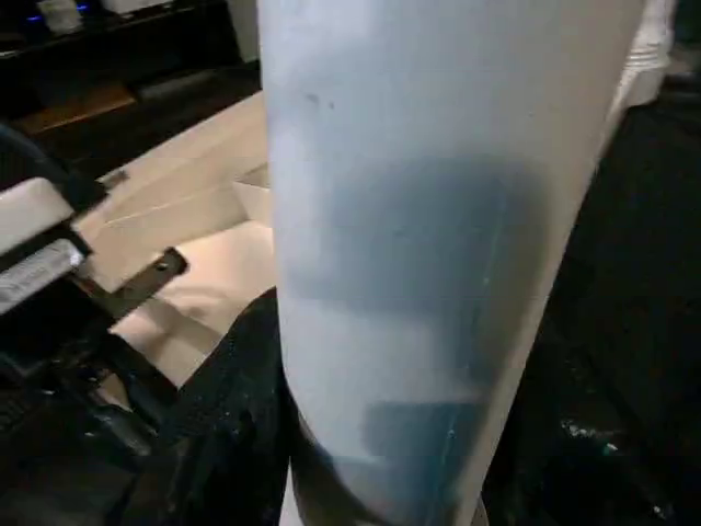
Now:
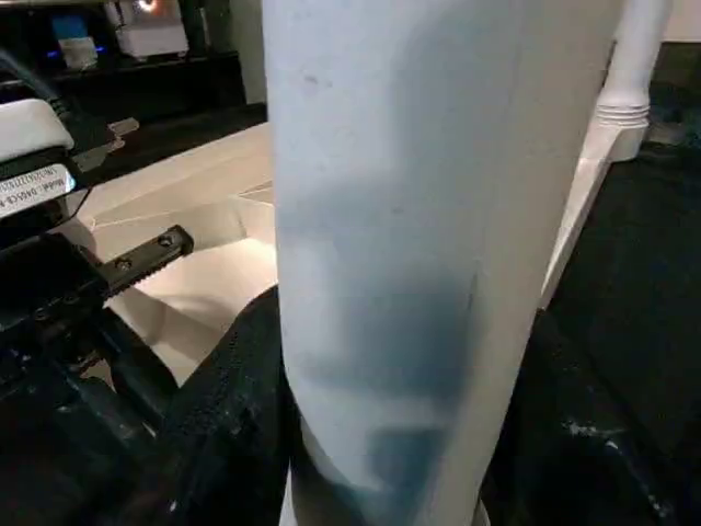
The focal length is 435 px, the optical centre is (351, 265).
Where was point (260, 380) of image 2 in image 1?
on the gripper
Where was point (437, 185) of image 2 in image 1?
[357, 344]
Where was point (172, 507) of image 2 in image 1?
on the gripper
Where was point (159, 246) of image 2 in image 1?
[156, 270]
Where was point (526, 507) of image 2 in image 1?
on the gripper
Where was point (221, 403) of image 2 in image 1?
on the gripper
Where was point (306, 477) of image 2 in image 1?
on the gripper
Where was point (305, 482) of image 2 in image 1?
on the gripper
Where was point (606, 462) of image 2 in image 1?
on the gripper
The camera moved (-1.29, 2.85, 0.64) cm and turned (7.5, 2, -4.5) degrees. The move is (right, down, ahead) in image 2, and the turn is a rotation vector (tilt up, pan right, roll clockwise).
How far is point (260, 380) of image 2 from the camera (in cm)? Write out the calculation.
In image 1: it moves with the camera, so can't triangulate
Depth by eye ≈ 7.2 cm
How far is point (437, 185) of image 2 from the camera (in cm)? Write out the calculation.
In image 1: (357, 344)
Lens distortion: small
Without the rotation = (357, 344) rotated by (-7.5, -2, 4.5) degrees = (333, 404)
Disparity in y = 404 - 185 = 219 px
Pixels from centre = 404 - 265 = 139 px
Depth = (focal length × move down - pixels from centre × move ahead) / disparity = (435 × 2.85 - 139 × 0.64) / 219 = (1239.75 - 88.96) / 219 = 1150.79 / 219 = 5.3 cm
